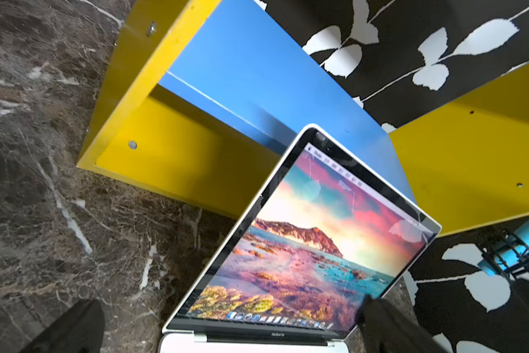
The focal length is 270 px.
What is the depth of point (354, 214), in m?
0.251
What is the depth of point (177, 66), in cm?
17.7
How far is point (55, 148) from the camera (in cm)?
24.3
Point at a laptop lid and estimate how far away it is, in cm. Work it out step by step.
Pixel: (330, 234)
Edge pixels: (247, 336), (376, 173)
Size in the image = sqrt((376 - 247)**2 + (336 - 173)**2) = 208 px
True size ~ 20.2 cm
Depth = focal length * true size / size in the image = 270 * 20.2 / 208 = 26.2 cm
